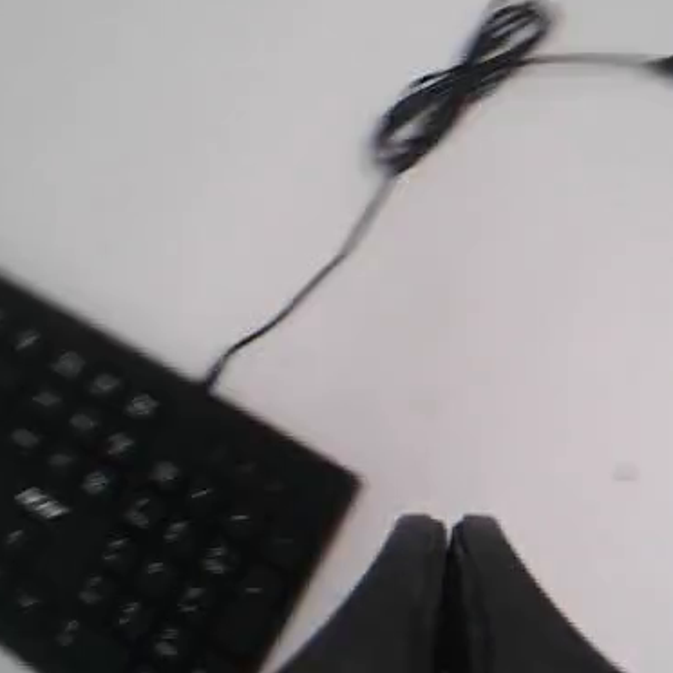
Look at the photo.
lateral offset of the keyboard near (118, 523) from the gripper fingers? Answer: left 12.9 cm
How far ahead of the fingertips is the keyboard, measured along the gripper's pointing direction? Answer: about 22.2 cm
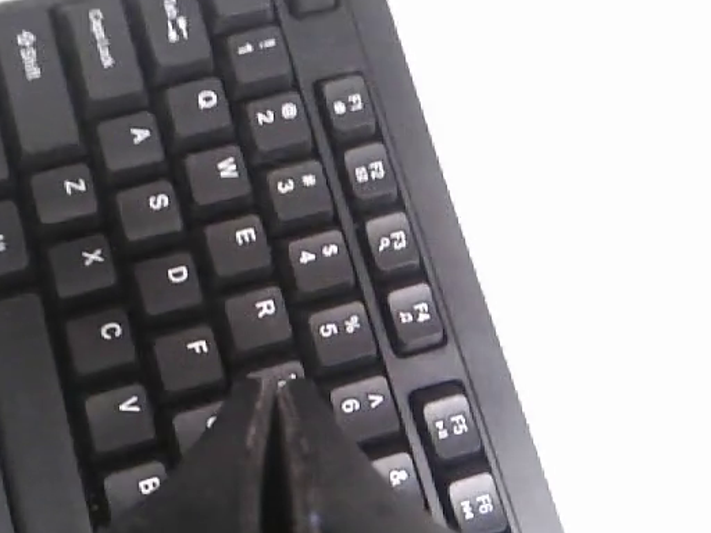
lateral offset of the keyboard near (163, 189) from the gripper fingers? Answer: left 2.7 cm
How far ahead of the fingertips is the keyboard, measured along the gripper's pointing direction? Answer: about 6.8 cm
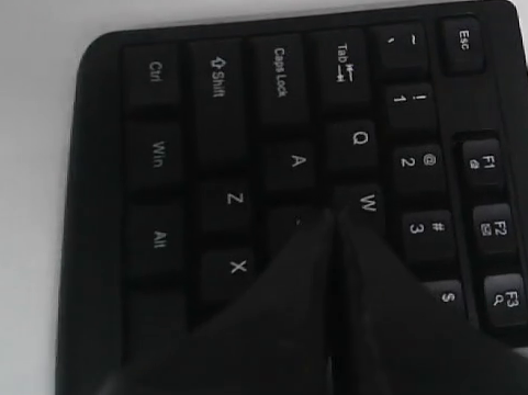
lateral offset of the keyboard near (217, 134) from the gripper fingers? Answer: left 3.4 cm
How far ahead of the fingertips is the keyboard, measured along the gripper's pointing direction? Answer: about 4.7 cm
